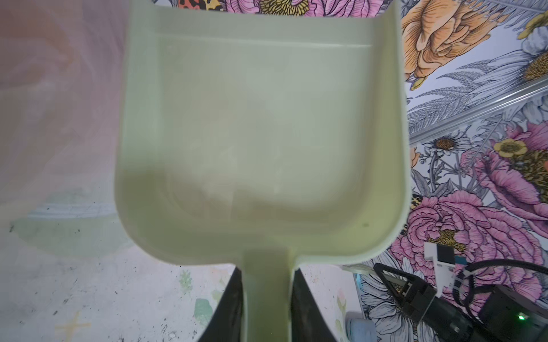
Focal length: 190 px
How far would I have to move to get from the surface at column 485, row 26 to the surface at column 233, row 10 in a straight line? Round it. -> 56 centimeters
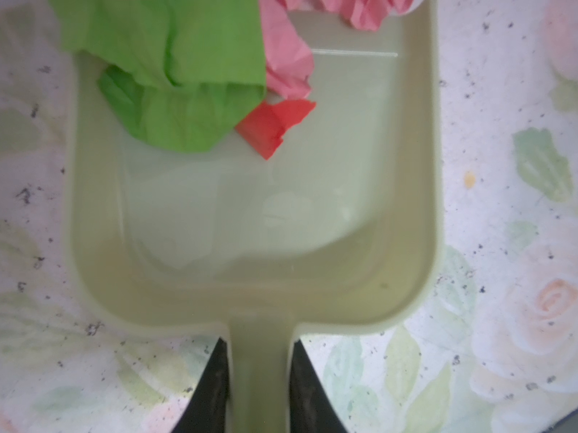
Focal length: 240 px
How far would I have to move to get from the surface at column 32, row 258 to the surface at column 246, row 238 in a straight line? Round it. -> 9 centimeters
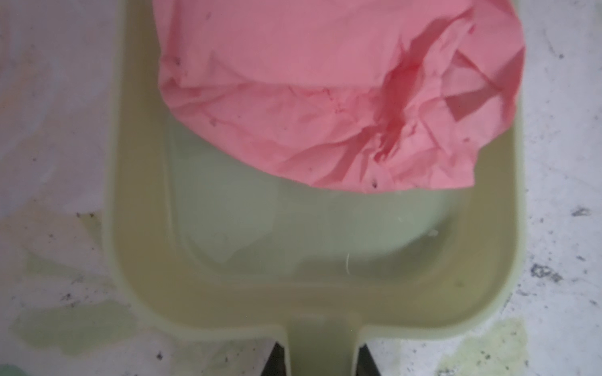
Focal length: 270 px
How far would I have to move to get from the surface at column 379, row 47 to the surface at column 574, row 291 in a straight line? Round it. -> 12 centimeters
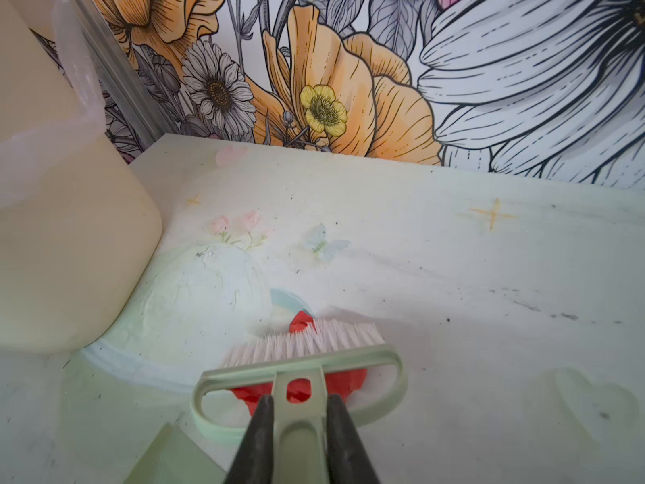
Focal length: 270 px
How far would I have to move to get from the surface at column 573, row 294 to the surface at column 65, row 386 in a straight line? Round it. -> 40 centimeters
